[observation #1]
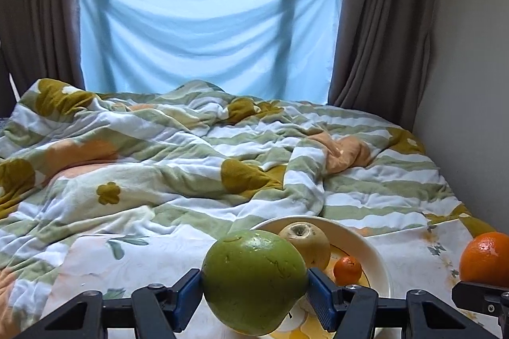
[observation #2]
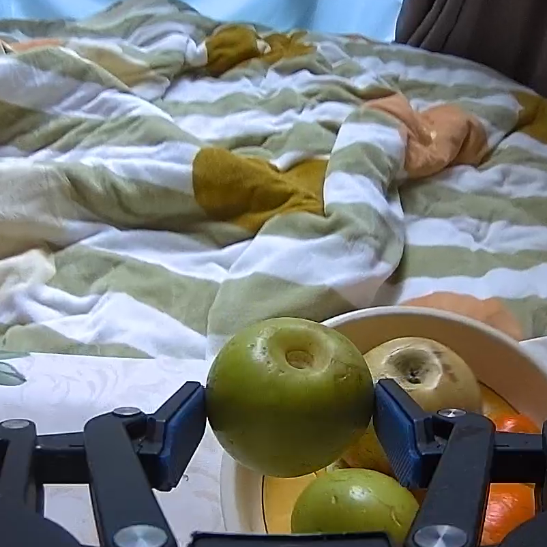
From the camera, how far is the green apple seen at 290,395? About 125 mm.
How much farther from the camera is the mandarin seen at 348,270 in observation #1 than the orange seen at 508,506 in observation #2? 146 mm.
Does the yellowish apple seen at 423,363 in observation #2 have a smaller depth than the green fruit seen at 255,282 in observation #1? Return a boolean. False
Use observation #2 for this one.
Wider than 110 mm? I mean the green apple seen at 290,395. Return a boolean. False
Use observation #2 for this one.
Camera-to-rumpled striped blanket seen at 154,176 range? About 574 mm.
